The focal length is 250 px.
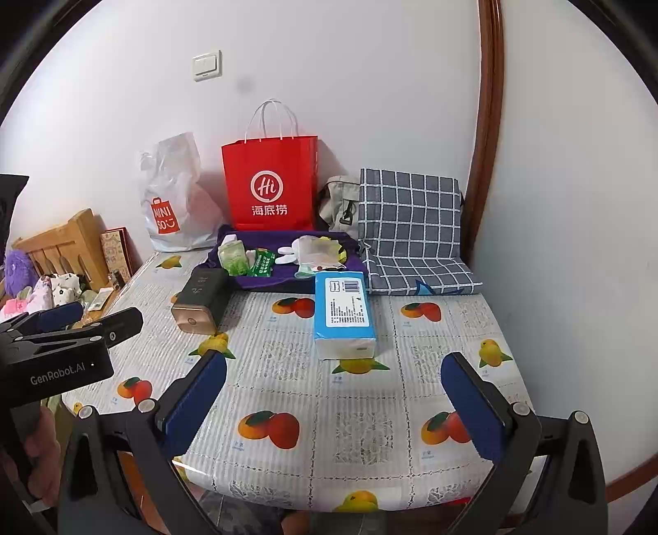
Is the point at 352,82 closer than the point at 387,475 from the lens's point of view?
No

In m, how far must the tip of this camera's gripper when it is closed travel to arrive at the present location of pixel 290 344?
0.300

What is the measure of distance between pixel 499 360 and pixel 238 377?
44.3cm

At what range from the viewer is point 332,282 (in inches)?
17.58

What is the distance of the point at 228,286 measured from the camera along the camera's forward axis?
18.89 inches

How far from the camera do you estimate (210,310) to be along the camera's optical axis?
1.287ft

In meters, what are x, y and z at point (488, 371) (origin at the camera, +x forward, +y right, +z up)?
(0.354, 0.263, -0.157)

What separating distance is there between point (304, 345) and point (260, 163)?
439mm

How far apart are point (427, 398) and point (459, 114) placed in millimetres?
735

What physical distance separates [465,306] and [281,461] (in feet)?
1.473

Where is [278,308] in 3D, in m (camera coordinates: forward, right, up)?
(0.475, -0.107, -0.055)

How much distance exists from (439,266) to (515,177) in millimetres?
337

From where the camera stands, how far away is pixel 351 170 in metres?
0.682

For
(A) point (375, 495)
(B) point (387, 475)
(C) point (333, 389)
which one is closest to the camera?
(A) point (375, 495)

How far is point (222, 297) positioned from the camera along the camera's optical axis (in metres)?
0.450

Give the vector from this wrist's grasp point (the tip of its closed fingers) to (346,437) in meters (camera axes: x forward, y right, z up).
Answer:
(0.156, 0.015, -0.169)

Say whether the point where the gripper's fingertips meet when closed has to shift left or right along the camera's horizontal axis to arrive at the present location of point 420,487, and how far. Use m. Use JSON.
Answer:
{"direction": "right", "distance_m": 0.106}

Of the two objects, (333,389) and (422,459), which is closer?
(422,459)

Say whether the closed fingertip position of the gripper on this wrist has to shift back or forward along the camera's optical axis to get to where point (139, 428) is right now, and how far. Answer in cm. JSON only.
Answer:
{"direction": "back", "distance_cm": 8.0}

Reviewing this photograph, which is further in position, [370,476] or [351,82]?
[351,82]

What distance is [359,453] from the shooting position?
10.49 inches

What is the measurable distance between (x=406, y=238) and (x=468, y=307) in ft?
0.727

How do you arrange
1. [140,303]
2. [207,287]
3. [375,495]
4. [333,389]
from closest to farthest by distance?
[375,495] < [333,389] < [207,287] < [140,303]

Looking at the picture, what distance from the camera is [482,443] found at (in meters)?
0.064

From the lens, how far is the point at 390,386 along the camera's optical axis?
1.138ft

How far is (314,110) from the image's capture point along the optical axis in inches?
22.59

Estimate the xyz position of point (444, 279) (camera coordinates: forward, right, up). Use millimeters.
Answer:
(517, 240, 1)
